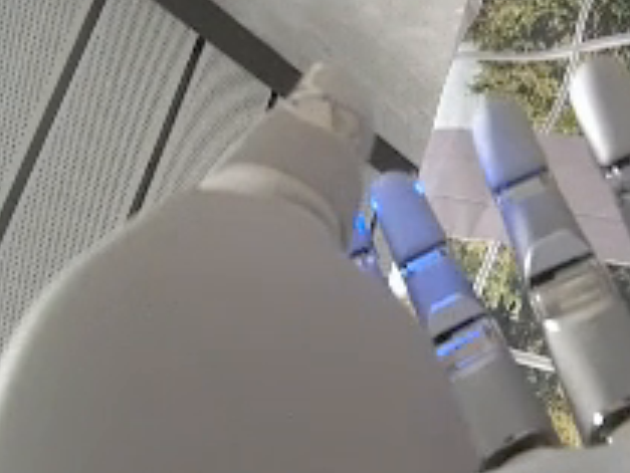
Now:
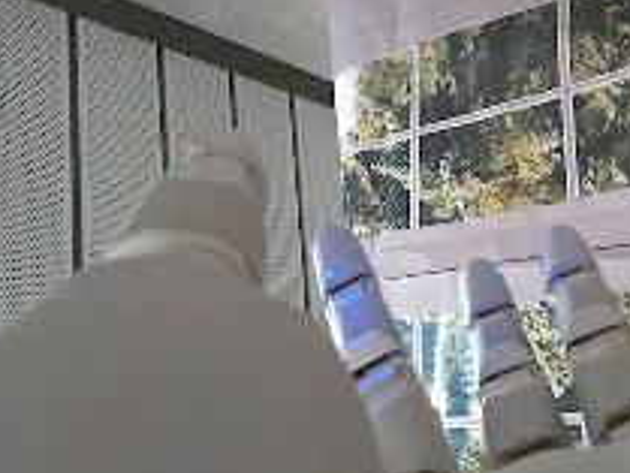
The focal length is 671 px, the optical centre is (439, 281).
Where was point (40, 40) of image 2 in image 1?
[161, 50]
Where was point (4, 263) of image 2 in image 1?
[35, 255]
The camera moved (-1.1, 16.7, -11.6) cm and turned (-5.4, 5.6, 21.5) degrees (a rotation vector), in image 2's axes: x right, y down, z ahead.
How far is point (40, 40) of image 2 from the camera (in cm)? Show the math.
Same point in image 1: (161, 50)
Lens distortion: small, but non-square pixels can throw off triangulation
Estimated depth: about 136.0 cm
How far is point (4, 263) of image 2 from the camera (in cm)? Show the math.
Same point in image 1: (35, 255)
Lens distortion: small
Corrected for the turn = (35, 255) rotated by (5.4, -5.6, -21.5) degrees = (-49, 362)
Parallax in y = 362 - 263 = 99 px
Pixels from centre = 362 - 281 = 81 px
Depth = (focal length * move down - pixels from centre * move ahead) / parallax = (671 * 16.7 - 81 * (-11.6)) / 99 = (11205.7 - (-939.6)) / 99 = 12145.3 / 99 = 122.7 cm
